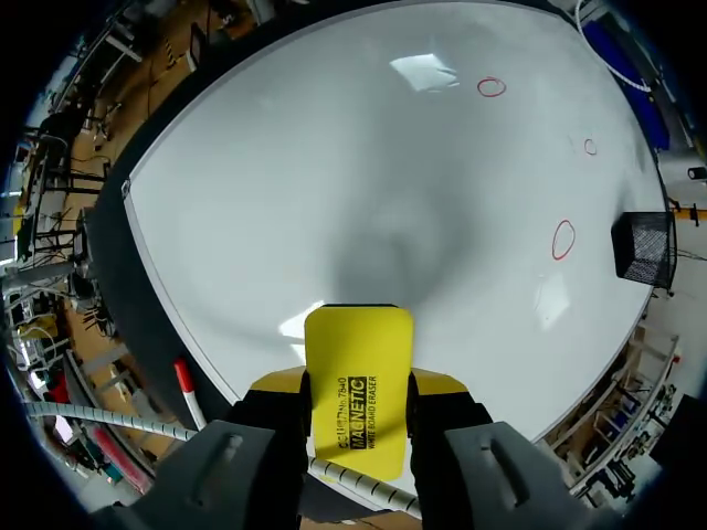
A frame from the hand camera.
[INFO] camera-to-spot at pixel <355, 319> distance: 92mm
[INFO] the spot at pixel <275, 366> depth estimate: 175mm
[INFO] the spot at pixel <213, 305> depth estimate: 169mm
